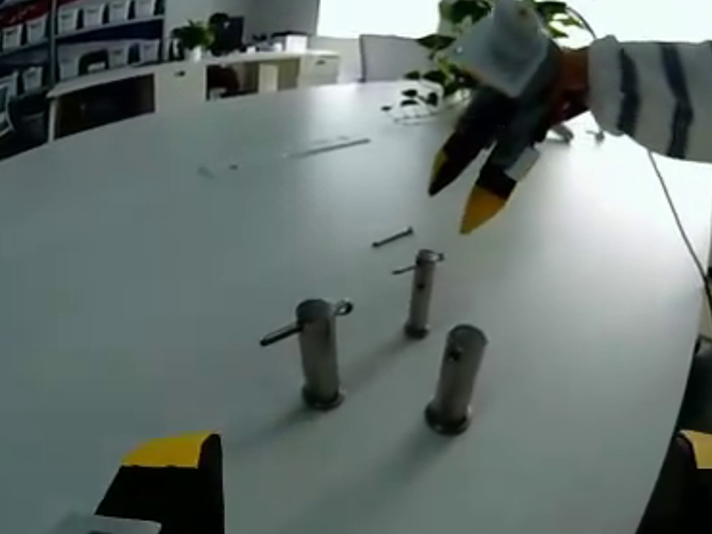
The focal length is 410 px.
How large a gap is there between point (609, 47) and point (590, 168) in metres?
0.498

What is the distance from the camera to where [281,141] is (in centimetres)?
67.2

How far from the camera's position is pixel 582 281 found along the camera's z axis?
34.3 cm

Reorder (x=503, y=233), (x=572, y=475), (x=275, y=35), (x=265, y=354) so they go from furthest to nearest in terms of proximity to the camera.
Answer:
(x=275, y=35)
(x=503, y=233)
(x=265, y=354)
(x=572, y=475)

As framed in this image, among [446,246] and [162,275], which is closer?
[162,275]

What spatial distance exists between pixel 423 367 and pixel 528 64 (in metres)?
0.234

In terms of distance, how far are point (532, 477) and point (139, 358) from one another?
10.15 inches

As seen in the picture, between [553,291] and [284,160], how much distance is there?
42.5 cm

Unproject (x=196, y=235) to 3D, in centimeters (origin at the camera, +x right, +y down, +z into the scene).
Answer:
(-16.4, -3.1, 39.2)

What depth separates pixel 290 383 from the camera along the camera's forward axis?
24.3 centimetres

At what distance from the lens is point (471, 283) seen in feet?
1.103

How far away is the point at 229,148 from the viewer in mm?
638

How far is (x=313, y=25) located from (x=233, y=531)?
472.1 cm

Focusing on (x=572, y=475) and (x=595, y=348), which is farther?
(x=595, y=348)

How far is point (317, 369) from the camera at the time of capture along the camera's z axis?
0.210m

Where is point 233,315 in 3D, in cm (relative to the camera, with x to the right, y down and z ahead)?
(-9.3, 3.6, 29.3)

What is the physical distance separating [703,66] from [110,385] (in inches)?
18.91

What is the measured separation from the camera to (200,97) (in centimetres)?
259.2

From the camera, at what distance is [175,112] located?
913mm

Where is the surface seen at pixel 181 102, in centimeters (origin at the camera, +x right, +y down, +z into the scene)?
(-128.2, -112.0, 252.6)

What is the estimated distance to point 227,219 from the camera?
0.420 metres

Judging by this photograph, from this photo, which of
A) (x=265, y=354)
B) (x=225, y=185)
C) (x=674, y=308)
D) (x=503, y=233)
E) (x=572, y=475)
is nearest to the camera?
(x=572, y=475)

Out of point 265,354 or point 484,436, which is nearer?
point 484,436
